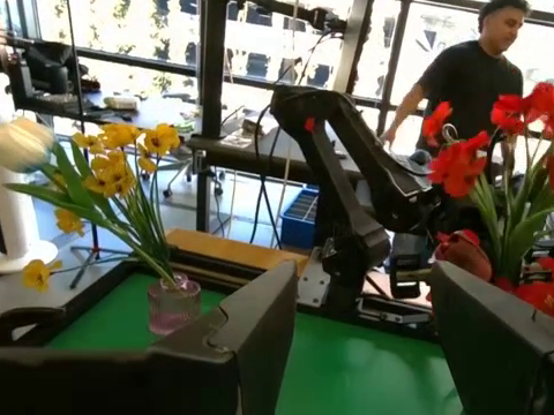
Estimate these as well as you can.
On which side, left or right, of the fingers is the white tulip at (15, 143)?

Left.

In the gripper's frame, what's the up/down move from the current aim to the white tulip at (15, 143) in millimeters? No need to be exact.

Up 1 mm.

Report the distance the white tulip at (15, 143) lies ahead of the fingertips along the gripper's heading. Give it in millimeters. No need to be exact.

224 mm.

